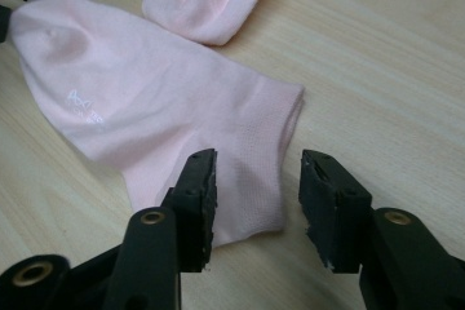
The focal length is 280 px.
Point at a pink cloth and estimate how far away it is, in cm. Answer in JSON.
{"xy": [145, 97], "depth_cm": 12.6}
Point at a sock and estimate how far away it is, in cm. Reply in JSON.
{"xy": [206, 21], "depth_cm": 14.1}
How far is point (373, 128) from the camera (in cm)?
12.0
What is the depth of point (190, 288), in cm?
11.3
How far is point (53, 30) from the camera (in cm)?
15.7
